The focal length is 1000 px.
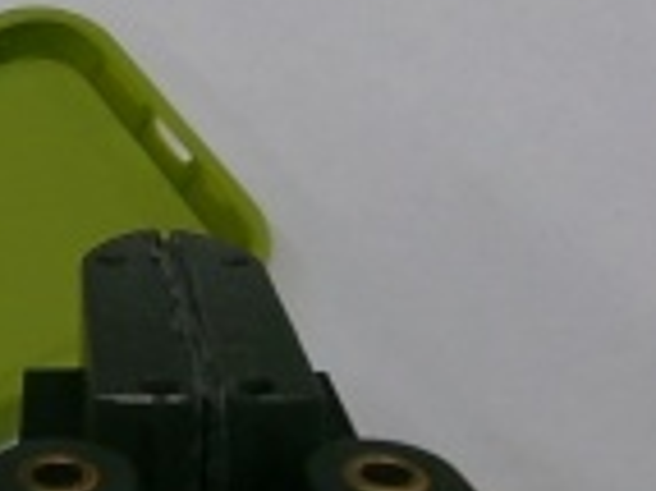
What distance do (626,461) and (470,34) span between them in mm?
104

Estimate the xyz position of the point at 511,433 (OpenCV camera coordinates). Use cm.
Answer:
(2.9, 3.1, 17.6)

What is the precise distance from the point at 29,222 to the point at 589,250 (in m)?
0.107

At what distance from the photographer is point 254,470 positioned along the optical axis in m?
0.074

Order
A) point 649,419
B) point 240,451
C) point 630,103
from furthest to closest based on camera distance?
point 630,103
point 649,419
point 240,451

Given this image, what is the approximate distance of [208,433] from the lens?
7.3 cm

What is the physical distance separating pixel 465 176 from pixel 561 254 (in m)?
0.023

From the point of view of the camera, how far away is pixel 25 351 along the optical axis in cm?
15.4

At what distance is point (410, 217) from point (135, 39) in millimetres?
68

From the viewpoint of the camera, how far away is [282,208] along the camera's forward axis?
192 mm

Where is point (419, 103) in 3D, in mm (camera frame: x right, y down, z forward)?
(18, -30, 221)

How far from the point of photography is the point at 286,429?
7.4 centimetres

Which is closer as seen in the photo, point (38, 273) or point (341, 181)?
point (38, 273)

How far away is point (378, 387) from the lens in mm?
173

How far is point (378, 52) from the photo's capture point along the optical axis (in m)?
0.228

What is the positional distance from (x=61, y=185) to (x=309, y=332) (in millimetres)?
51

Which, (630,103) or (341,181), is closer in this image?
(341,181)

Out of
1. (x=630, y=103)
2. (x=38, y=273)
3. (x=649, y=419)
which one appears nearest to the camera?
(x=38, y=273)

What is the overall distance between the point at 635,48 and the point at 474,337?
0.327 feet

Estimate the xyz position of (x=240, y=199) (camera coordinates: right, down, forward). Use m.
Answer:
(-0.016, -0.008, 0.179)

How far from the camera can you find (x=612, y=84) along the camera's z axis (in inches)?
9.50

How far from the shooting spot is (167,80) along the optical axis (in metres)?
0.205

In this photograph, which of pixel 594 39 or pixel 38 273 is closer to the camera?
pixel 38 273
